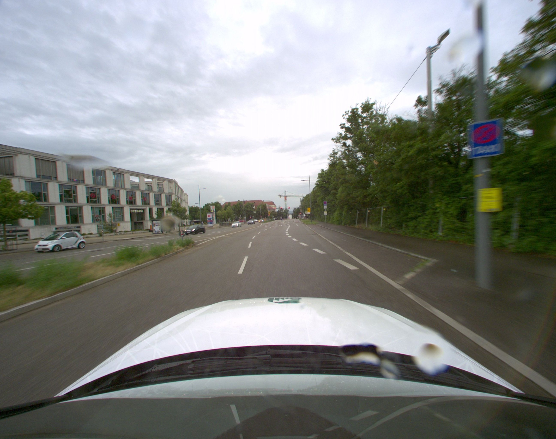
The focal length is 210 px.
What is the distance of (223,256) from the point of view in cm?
888

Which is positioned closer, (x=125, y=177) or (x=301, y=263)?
(x=301, y=263)

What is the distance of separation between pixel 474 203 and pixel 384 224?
784cm

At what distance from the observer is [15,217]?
651 inches

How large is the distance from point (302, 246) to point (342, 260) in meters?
4.21

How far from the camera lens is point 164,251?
930 centimetres

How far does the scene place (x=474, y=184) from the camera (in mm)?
8892

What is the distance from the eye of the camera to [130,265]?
275 inches

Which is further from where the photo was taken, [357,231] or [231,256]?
[357,231]

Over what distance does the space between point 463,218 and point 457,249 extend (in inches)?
173

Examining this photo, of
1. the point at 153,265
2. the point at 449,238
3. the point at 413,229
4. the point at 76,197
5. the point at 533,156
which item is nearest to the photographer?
the point at 533,156

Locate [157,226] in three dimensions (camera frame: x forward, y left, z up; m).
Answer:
(34.64, 20.63, -1.26)

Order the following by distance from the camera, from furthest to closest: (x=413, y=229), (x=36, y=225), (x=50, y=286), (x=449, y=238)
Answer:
(x=36, y=225)
(x=413, y=229)
(x=449, y=238)
(x=50, y=286)

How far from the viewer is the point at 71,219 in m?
41.2

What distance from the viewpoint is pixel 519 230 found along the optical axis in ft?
23.4

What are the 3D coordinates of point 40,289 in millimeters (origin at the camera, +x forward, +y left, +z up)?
(4589, 5331, -1543)

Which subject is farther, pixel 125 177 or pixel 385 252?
pixel 125 177

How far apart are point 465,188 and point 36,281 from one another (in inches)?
570

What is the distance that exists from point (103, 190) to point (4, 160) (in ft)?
43.8

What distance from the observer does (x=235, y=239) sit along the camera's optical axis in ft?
55.2

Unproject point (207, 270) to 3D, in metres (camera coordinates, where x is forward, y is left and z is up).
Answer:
(6.52, 2.32, -1.63)

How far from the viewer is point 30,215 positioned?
1832 centimetres

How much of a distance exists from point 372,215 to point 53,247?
28.7 meters
